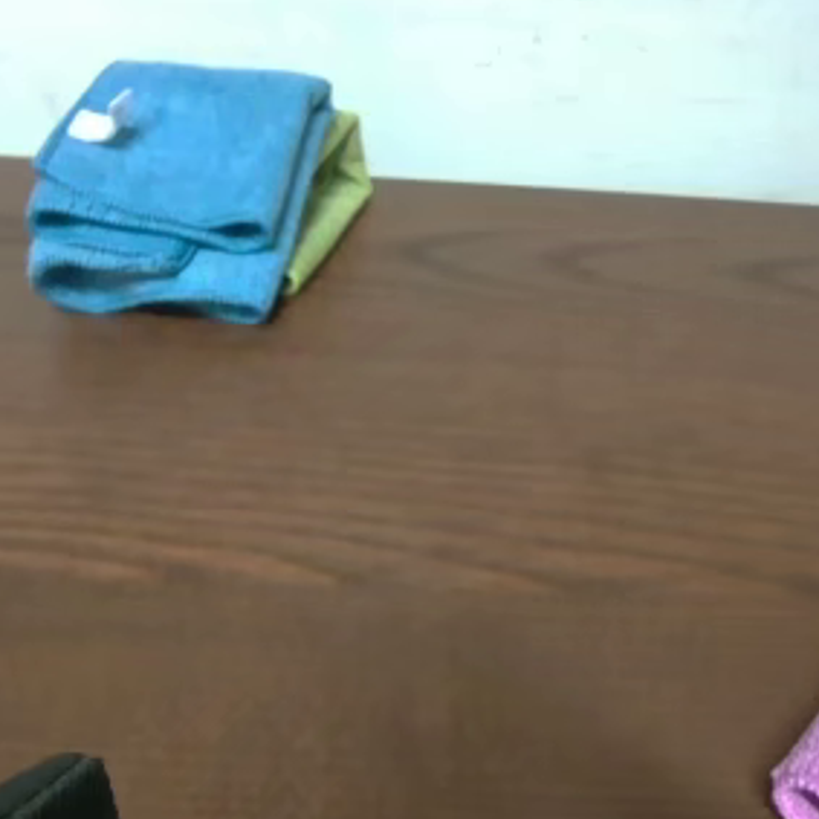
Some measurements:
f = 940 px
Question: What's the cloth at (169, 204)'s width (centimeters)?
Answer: About 11.8 centimeters.

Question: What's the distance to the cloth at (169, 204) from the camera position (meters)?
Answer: About 0.434 meters.

